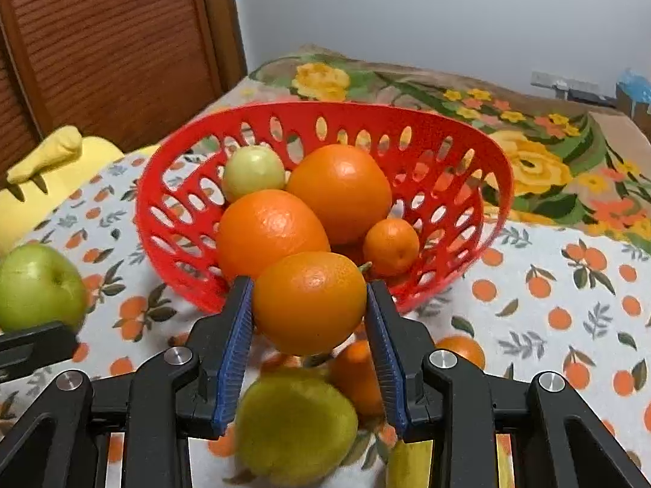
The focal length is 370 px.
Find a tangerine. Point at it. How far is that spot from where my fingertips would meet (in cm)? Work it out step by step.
Where the fingertips would meet: at (311, 293), depth ≈ 12.9 cm
Tangerine: at (270, 225), depth ≈ 22.3 cm
Ahead = object depth - fingertip depth = 22.3 - 12.9 = 9.4 cm
Right of the fingertips ≈ -2.4 cm
Down from the fingertips ≈ -1.6 cm
Straight-line distance = √(ahead² + right² + down²) = √(9.4² + (-2.4)² + (-1.6)²) = 9.8 cm
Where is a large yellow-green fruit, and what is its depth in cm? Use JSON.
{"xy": [296, 426], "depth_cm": 14.4}
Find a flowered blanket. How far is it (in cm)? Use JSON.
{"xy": [588, 170], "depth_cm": 76.1}
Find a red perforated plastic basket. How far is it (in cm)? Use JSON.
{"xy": [427, 154], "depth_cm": 30.9}
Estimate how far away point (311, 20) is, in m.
2.081
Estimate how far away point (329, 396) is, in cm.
15.7
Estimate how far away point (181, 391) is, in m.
0.070
